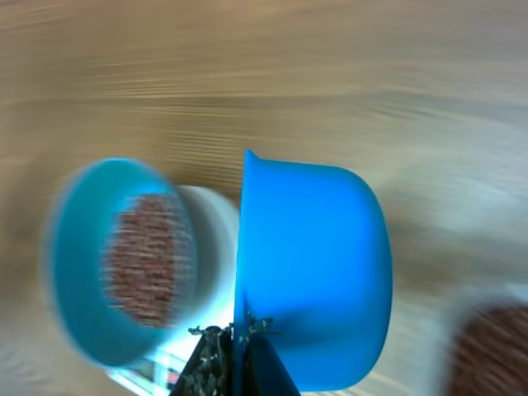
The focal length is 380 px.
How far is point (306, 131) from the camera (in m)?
0.335
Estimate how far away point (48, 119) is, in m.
0.543
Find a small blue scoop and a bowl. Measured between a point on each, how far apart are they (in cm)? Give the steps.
Small blue scoop: at (313, 249), depth ≈ 10.3 cm
Bowl: at (113, 340), depth ≈ 33.3 cm
Difference in the image plane ≈ 17.1 cm
Depth difference = 33.3 - 10.3 = 23.0 cm
Distance = √(difference in the image plane² + depth difference²) = √(17.1² + 23.0²) = 28.7 cm
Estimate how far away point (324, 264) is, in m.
0.103
